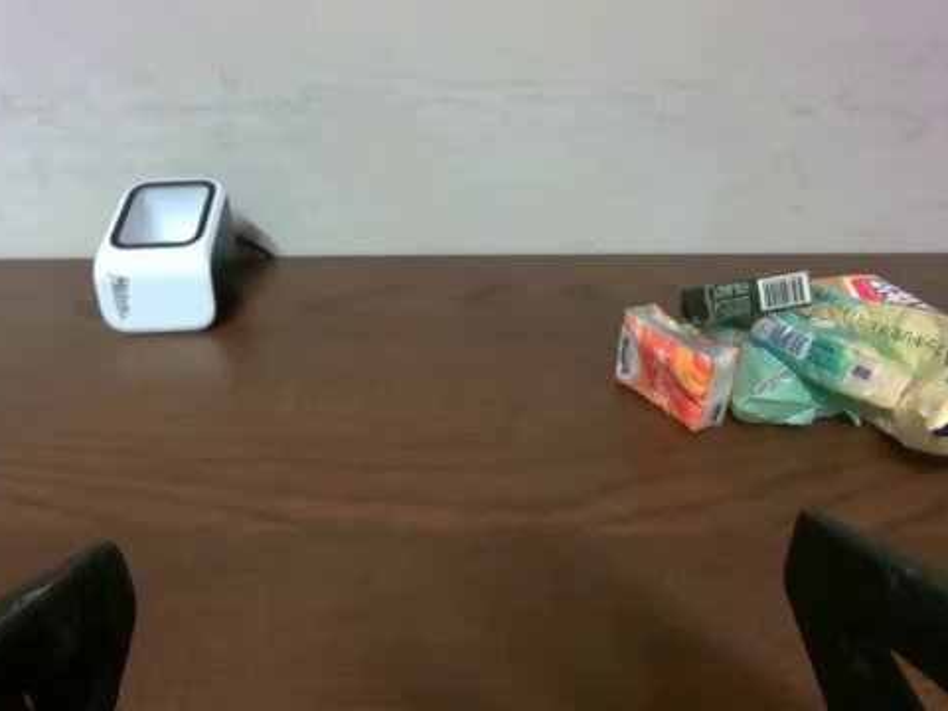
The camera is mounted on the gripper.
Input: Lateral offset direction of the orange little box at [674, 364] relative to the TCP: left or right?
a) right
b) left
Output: a
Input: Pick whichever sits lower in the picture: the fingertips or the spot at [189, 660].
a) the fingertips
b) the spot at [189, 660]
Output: b
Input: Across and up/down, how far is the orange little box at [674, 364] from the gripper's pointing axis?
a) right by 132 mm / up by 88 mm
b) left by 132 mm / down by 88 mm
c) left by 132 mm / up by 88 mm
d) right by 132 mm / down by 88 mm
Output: d
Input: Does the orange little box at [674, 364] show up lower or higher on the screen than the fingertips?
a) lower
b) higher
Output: b
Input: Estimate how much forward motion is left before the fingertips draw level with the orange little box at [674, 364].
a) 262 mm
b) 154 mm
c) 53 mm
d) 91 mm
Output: a
